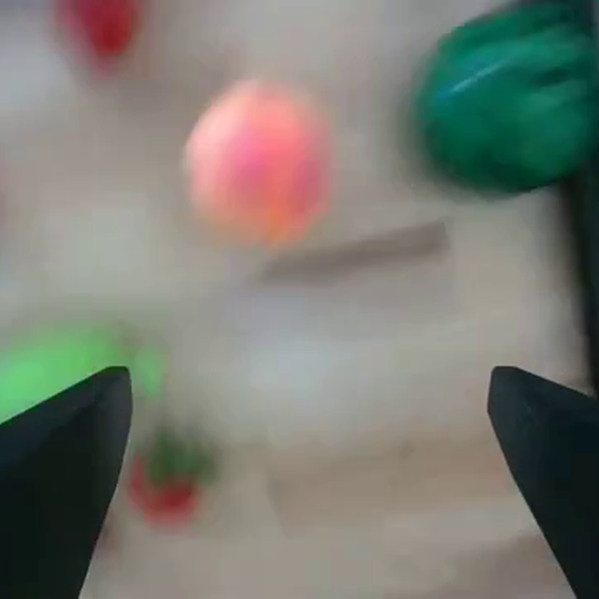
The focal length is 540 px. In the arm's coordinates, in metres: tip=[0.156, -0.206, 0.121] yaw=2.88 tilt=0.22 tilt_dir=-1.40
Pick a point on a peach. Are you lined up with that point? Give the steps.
Peach: pixel (257, 162)
Spot straight below the gripper: (327, 293)
Error right in the picture ≈ -0.024 m
Error up in the picture ≈ 0.052 m
Picture right, in the arm's axes = (cos(yaw), sin(yaw)) = (cos(2.88), sin(2.88)) = (-0.966, 0.259)
Picture up, in the arm's axes = (-sin(yaw), cos(yaw)) = (-0.259, -0.966)
Move = error right × picture right + error up × picture up = -0.024 × (-0.966, 0.259) + 0.052 × (-0.259, -0.966) = (0.010, -0.056) m
Goal = tip + move = (0.156, -0.206) + (0.010, -0.056) = (0.166, -0.262) m
Distance to move = √(0.010² + (-0.056)²) = 0.057 m
Lined up (within 0.02 m)? 0.057 ≥ 0.02, so no
